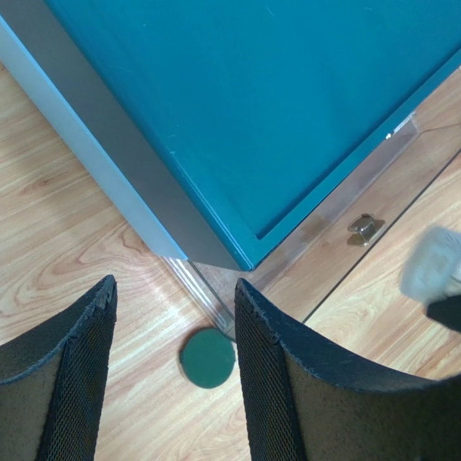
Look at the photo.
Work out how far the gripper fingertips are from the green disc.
242 mm
